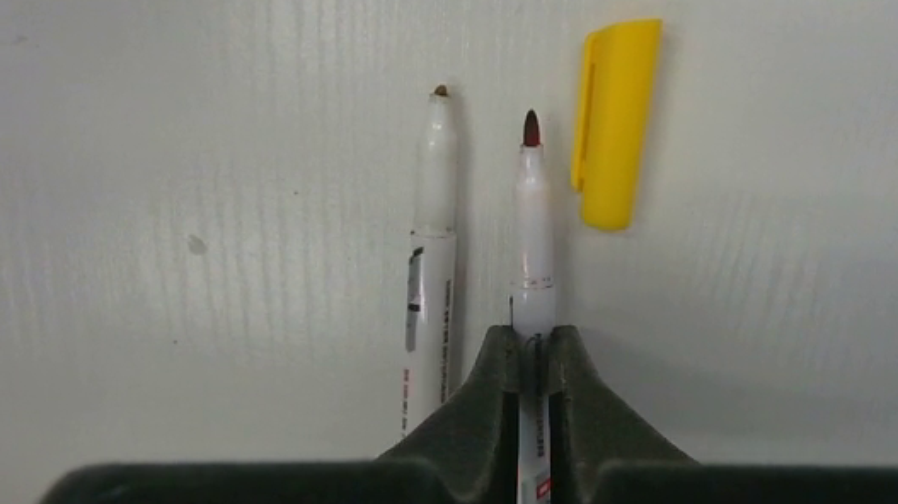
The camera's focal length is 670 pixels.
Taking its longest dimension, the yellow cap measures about 40 millimeters.
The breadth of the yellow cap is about 14 millimeters.
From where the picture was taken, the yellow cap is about 126 millimeters away.
